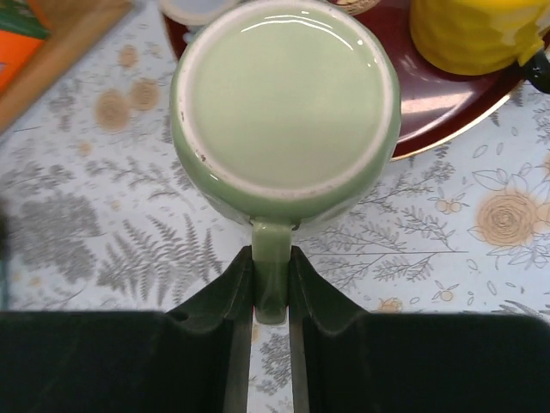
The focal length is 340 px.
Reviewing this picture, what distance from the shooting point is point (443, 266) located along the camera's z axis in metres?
0.280

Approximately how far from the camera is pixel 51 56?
326 mm

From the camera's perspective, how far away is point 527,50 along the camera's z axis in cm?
20.6

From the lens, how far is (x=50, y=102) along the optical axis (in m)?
0.351

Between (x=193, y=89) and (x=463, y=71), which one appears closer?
(x=193, y=89)

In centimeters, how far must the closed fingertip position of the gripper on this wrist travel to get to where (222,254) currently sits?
19.0

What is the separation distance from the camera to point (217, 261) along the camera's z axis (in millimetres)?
333

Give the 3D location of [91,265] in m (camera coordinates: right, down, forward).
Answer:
(-0.206, 0.062, 0.375)

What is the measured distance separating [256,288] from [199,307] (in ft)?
0.148

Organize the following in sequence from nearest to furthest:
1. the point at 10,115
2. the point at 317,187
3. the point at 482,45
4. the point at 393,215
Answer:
the point at 317,187 → the point at 482,45 → the point at 393,215 → the point at 10,115

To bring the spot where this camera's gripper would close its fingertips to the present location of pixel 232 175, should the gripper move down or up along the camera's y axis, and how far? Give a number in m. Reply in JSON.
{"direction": "up", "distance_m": 0.030}

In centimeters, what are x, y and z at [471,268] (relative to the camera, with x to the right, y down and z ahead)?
(16.1, 4.8, 27.5)

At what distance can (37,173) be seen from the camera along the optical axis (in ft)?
1.221

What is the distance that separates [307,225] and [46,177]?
1.204ft

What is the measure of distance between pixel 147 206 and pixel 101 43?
0.163m

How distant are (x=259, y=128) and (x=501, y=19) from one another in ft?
0.494

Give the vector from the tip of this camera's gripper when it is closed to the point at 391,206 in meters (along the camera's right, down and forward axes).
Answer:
(0.098, -0.023, 0.133)

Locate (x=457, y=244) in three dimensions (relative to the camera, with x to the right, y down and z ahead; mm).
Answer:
(149, 28, 274)

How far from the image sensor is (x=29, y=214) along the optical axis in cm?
38.6

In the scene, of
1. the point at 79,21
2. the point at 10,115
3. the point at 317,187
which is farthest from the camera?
the point at 10,115

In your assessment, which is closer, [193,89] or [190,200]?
[193,89]

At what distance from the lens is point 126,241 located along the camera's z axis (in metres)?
0.357

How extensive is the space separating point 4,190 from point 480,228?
496 millimetres

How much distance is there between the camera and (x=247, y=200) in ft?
0.351

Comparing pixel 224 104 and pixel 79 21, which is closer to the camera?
pixel 224 104

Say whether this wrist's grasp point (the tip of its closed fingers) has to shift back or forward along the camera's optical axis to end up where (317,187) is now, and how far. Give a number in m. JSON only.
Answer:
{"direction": "back", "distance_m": 0.044}
